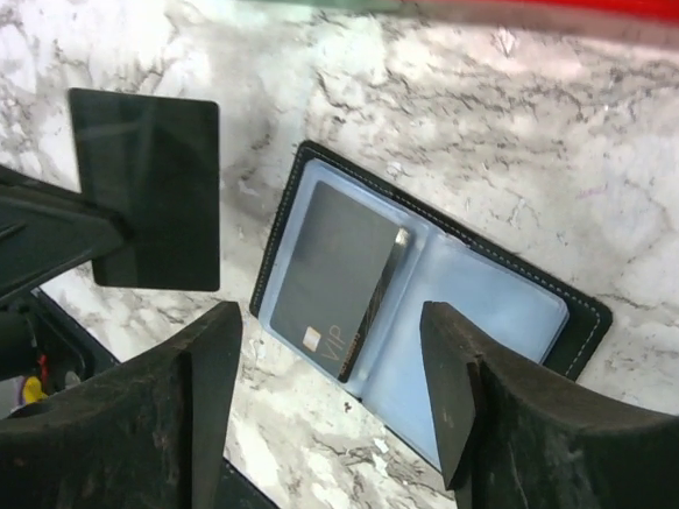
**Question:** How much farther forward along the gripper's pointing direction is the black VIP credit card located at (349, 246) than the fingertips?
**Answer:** 0.068 meters more.

